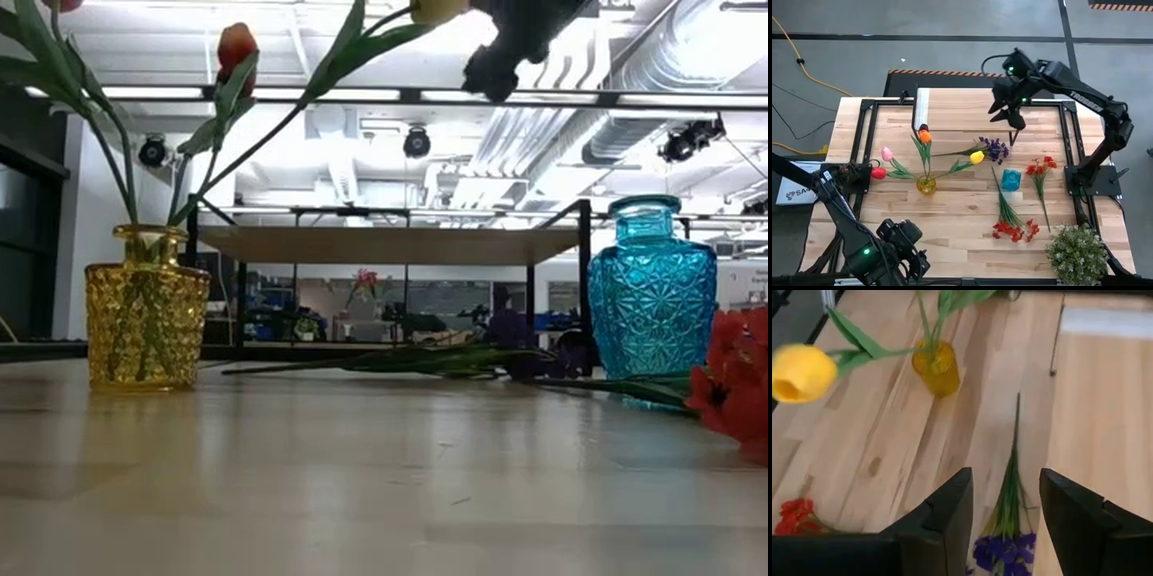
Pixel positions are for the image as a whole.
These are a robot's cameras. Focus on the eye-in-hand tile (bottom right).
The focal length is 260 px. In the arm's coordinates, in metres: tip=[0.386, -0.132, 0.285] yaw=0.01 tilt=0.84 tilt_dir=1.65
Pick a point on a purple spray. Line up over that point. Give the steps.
Purple spray: pixel (1004, 548)
Spot straight below the gripper: (1010, 537)
Gap right in the image ~ -0.009 m
Gap up in the image ~ -0.014 m
Image right, in the arm's axes = (cos(yaw), sin(yaw)) = (cos(0.01), sin(0.01)) = (1.000, 0.010)
Image up, in the arm's axes = (-sin(yaw), cos(yaw)) = (-0.010, 1.000)
Move = gap right * image right + gap up * image up = -0.009 * (1.000, 0.010) + (-0.014) * (-0.010, 1.000) = (-0.009, -0.014) m
Goal = tip + move = (0.386, -0.132) + (-0.009, -0.014) = (0.377, -0.146) m
Distance to move = sqrt((-0.009)**2 + (-0.014)**2) = 0.017 m
Lined up before the move (within 0.02 m)? 0.017 < 0.02, so yes
